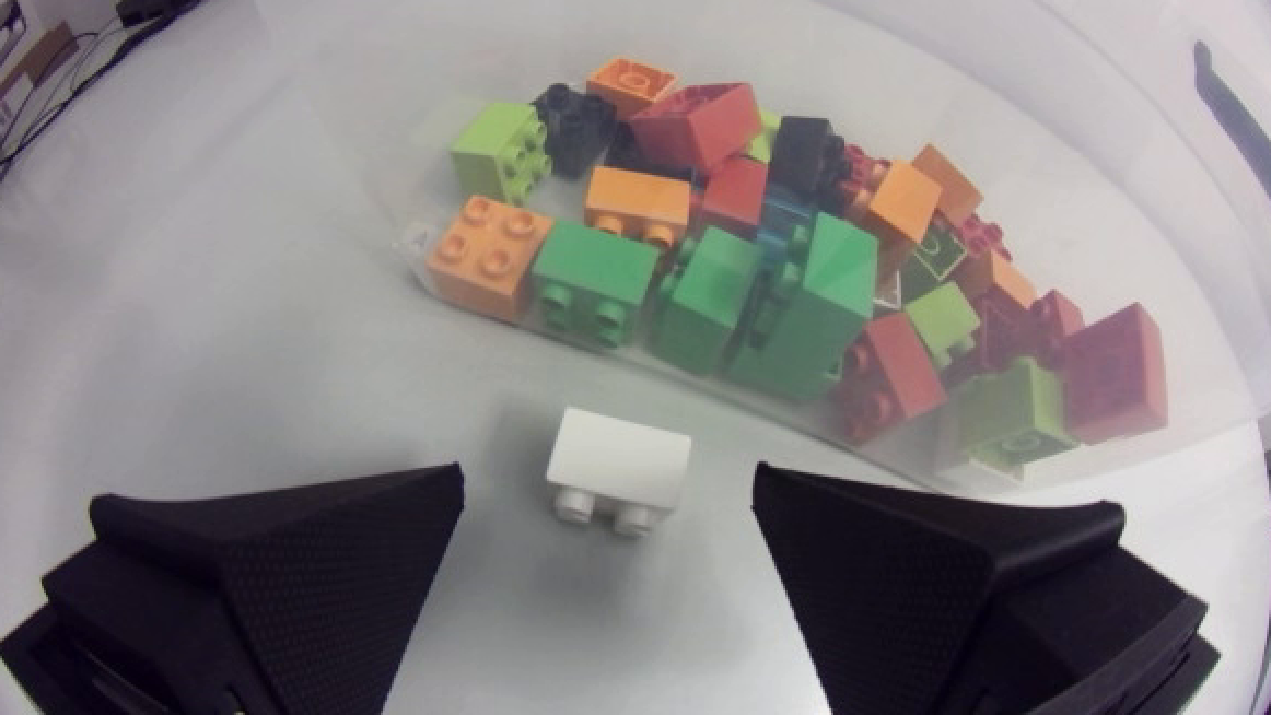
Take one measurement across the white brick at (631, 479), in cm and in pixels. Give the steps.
Actual span ~ 3.1 cm
Opposite edges: (550, 460), (680, 491)
Span in pixels = sqrt((680 - 550)**2 + (491 - 460)**2) = 134 px
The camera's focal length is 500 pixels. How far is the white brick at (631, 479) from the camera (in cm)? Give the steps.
Depth = focal length * actual span / span in pixels = 500 * 3.1 / 134 = 11.6 cm
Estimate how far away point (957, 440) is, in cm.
11.4
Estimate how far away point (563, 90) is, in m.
0.069
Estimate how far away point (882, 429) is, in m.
0.127
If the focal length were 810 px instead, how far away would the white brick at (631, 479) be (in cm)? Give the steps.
Depth = focal length * actual span / span in pixels = 810 * 3.1 / 134 = 18.7 cm
